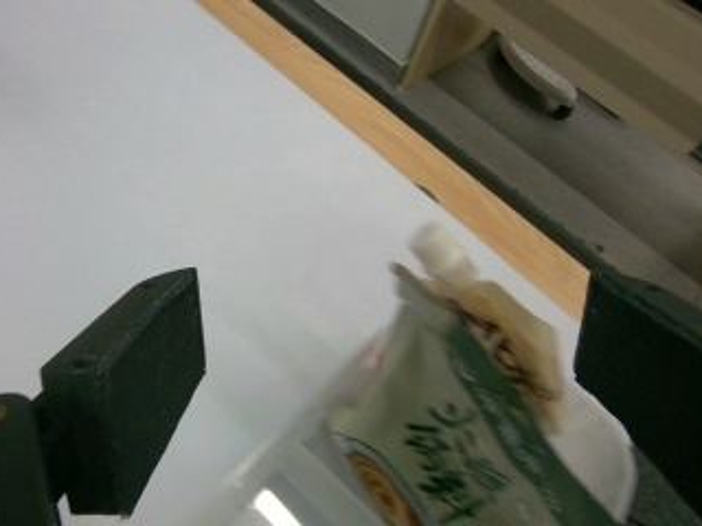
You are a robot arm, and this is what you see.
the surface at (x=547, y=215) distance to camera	148 cm
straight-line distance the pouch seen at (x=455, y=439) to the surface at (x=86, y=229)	28 cm
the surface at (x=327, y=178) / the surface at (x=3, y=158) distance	25 cm
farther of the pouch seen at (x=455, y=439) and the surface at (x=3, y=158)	The surface at (x=3, y=158)
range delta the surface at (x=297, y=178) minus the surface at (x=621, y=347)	33 cm
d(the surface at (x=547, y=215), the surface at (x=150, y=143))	134 cm
